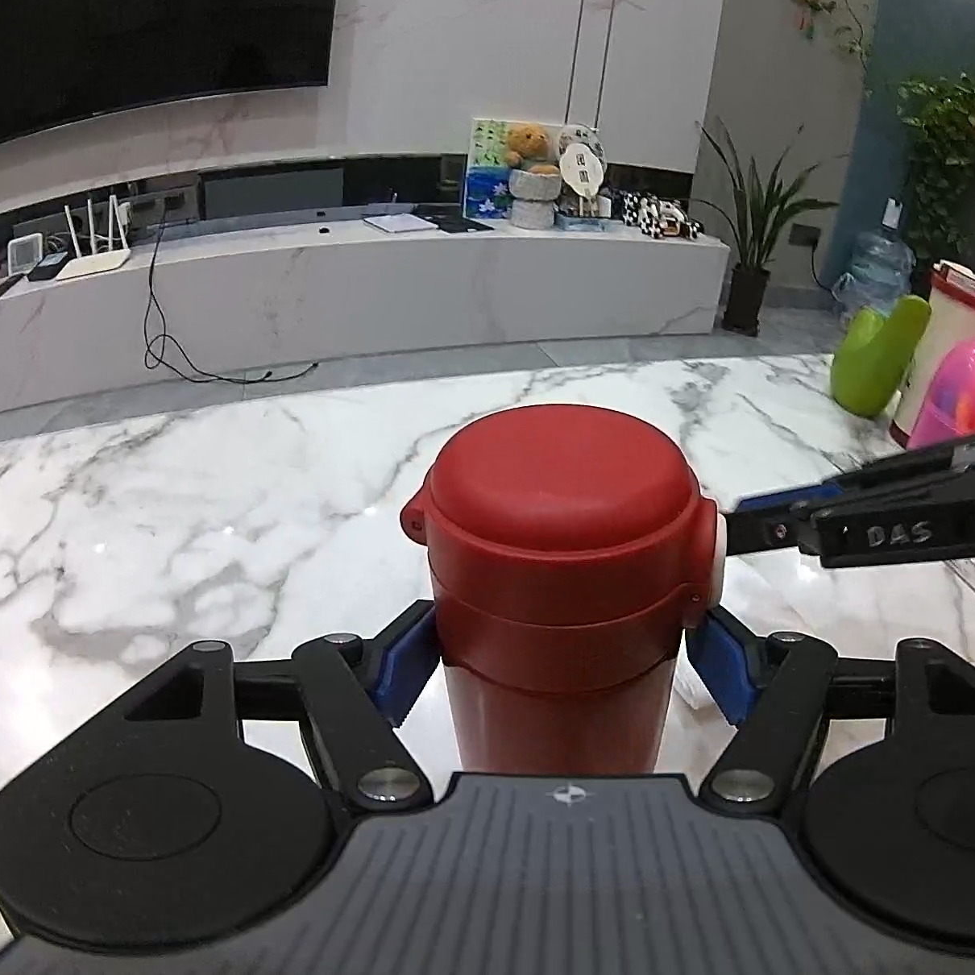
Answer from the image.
Sweeping the red lid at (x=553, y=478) closer to the white canister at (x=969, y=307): fingers go on which side of the red lid, right or left, in the camera view?
Left

Under the rule 'ignore the white canister unless it is the nearer of it and the red lid to the lens', is the white canister ignored?
Yes

If every pixel's x is replaced by image width minus x, does the white canister then sit to the left or right of the red lid?
Left

Treating the picture as a map oriented with north at the top, which is further south: the red lid or the white canister?
The red lid

